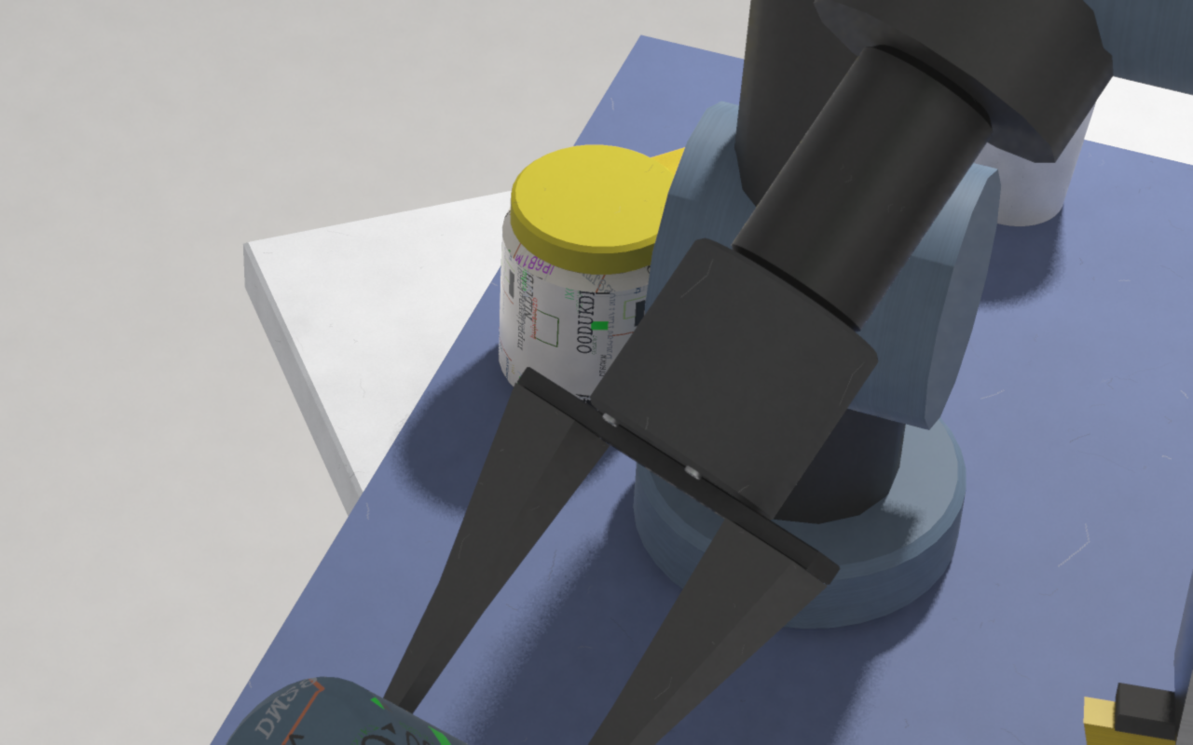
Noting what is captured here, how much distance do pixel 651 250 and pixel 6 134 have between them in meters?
1.71

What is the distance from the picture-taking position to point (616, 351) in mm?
1312

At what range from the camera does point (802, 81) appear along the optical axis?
3.683ft

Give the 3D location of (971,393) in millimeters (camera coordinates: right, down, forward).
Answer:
(164, 9, 1365)

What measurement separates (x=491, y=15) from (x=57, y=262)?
0.55 metres

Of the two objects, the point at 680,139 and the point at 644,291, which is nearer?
the point at 644,291

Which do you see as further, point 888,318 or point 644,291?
point 644,291

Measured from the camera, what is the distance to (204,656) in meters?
2.40

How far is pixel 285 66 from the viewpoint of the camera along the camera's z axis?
3.00 meters

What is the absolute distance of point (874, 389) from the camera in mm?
1176

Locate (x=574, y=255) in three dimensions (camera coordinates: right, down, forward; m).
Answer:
(-0.009, -0.048, 1.282)

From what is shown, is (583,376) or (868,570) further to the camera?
(583,376)

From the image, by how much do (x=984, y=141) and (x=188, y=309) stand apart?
1921 millimetres

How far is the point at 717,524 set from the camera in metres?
1.25

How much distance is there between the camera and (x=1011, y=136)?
2.820ft

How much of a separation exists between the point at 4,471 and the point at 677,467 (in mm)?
1782

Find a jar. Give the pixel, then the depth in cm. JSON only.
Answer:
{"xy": [577, 262], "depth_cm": 128.4}

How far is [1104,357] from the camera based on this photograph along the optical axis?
54.62 inches
